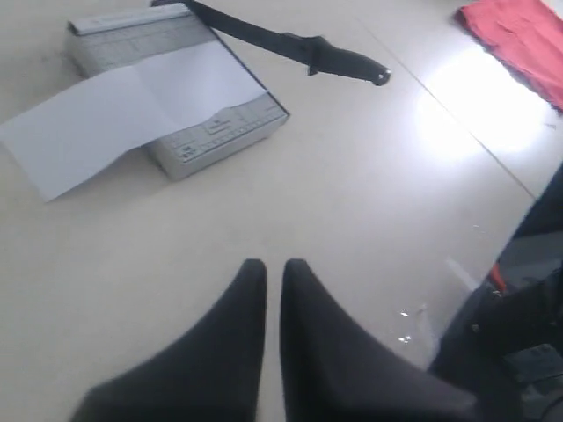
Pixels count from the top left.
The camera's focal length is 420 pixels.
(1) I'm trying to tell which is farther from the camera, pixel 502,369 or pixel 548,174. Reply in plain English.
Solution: As for pixel 502,369 and pixel 548,174, the farther away is pixel 548,174.
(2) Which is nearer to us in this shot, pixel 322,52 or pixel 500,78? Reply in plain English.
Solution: Of pixel 322,52 and pixel 500,78, the lower depth value goes to pixel 322,52.
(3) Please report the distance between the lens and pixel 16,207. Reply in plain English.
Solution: Along the camera's viewing axis, pixel 16,207 is 39.2cm out.
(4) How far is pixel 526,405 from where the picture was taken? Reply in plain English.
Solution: The distance from the camera to pixel 526,405 is 50.3cm.
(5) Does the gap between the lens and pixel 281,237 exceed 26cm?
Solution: Yes.
